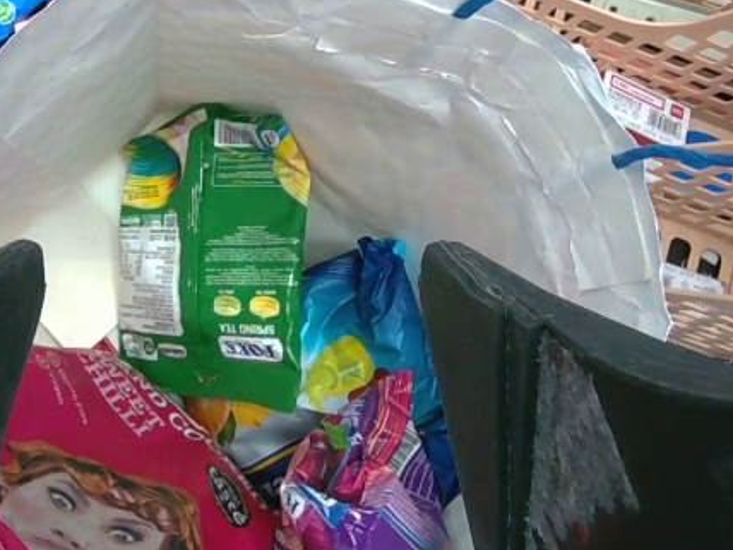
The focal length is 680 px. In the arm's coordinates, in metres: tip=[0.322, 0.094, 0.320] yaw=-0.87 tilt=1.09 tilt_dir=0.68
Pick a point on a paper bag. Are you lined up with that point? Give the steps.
Paper bag: at (286, 36)
Spot straight below the gripper: (222, 294)
Error right in the picture ≈ 0.020 m
Error up in the picture ≈ 0.086 m
Picture right, in the arm's axes = (cos(yaw), sin(yaw)) = (cos(-0.87), sin(-0.87)) = (0.645, -0.764)
Picture up, in the arm's axes = (-sin(yaw), cos(yaw)) = (0.764, 0.645)
Move = error right · picture right + error up · picture up = 0.020 · (0.645, -0.764) + 0.086 · (0.764, 0.645) = (0.079, 0.040) m
Target = tip + move = (0.322, 0.094) + (0.079, 0.040) = (0.401, 0.134) m
Distance to move = √(0.079² + 0.040²) = 0.089 m
Lined up (within 0.02 m)? 0.089 ≥ 0.02, so no
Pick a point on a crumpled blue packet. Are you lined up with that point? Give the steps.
Crumpled blue packet: at (363, 316)
Spot straight below the gripper: (222, 294)
Error right in the picture ≈ 0.076 m
Error up in the picture ≈ -0.012 m
Picture right, in the arm's axes = (cos(yaw), sin(yaw)) = (cos(-0.87), sin(-0.87)) = (0.645, -0.764)
Picture up, in the arm's axes = (-sin(yaw), cos(yaw)) = (0.764, 0.645)
Move = error right · picture right + error up · picture up = 0.076 · (0.645, -0.764) + (-0.012) · (0.764, 0.645) = (0.040, -0.066) m
Target = tip + move = (0.322, 0.094) + (0.040, -0.066) = (0.362, 0.028) m
Distance to move = √(0.040² + (-0.066)²) = 0.077 m
Lined up (within 0.02 m)? 0.077 ≥ 0.02, so no
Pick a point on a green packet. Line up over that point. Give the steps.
Green packet: at (214, 257)
Spot straight below the gripper: (222, 294)
Error right in the picture ≈ -0.004 m
Error up in the picture ≈ 0.020 m
Picture right, in the arm's axes = (cos(yaw), sin(yaw)) = (cos(-0.87), sin(-0.87)) = (0.645, -0.764)
Picture up, in the arm's axes = (-sin(yaw), cos(yaw)) = (0.764, 0.645)
Move = error right · picture right + error up · picture up = -0.004 · (0.645, -0.764) + 0.020 · (0.764, 0.645) = (0.013, 0.016) m
Target = tip + move = (0.322, 0.094) + (0.013, 0.016) = (0.335, 0.110) m
Distance to move = √(0.013² + 0.016²) = 0.021 m
Lined up already (within 0.02 m)? 0.021 ≥ 0.02, so no
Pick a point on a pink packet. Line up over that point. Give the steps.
Pink packet: at (117, 482)
Spot straight below the gripper: (222, 294)
Error right in the picture ≈ -0.043 m
Error up in the picture ≈ -0.080 m
Picture right, in the arm's axes = (cos(yaw), sin(yaw)) = (cos(-0.87), sin(-0.87)) = (0.645, -0.764)
Picture up, in the arm's axes = (-sin(yaw), cos(yaw)) = (0.764, 0.645)
Move = error right · picture right + error up · picture up = -0.043 · (0.645, -0.764) + (-0.080) · (0.764, 0.645) = (-0.089, -0.019) m
Target = tip + move = (0.322, 0.094) + (-0.089, -0.019) = (0.233, 0.075) m
Distance to move = √((-0.089)² + (-0.019)²) = 0.091 m
Lined up already (within 0.02 m)? 0.091 ≥ 0.02, so no
